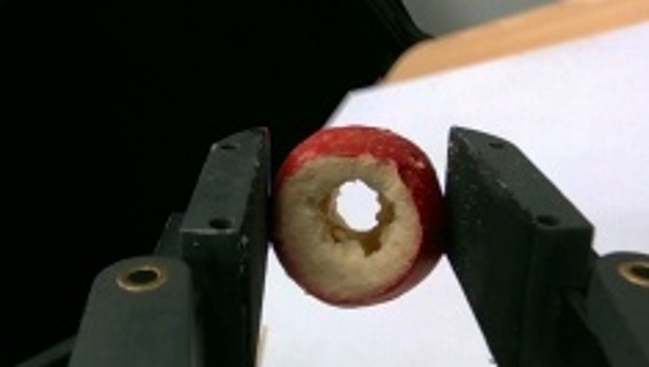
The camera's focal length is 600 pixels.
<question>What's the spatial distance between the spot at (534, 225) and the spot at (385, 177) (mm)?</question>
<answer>I'd say 24 millimeters.</answer>
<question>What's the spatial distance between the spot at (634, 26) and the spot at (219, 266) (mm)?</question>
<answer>I'd say 391 millimeters.</answer>
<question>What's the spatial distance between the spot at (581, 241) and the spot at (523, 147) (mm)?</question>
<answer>I'd say 315 millimeters.</answer>
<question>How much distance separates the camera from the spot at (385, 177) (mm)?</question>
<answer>The spot at (385, 177) sits about 88 millimeters away.</answer>
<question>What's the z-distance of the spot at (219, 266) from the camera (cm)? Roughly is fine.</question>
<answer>7 centimeters, roughly.</answer>
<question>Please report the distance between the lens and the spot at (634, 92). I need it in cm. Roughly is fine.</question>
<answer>Close to 34 centimeters.</answer>
